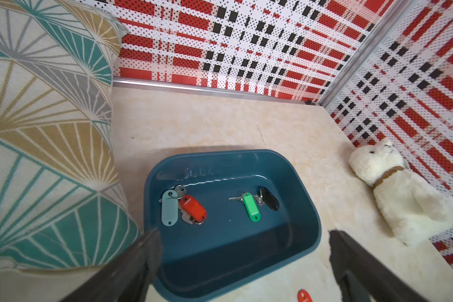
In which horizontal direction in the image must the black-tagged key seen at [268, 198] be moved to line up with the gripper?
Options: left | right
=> left
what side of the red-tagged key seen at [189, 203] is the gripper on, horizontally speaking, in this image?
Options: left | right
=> right
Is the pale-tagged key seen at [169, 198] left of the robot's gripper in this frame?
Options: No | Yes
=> Yes
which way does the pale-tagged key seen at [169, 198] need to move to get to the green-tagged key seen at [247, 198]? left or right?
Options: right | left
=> right
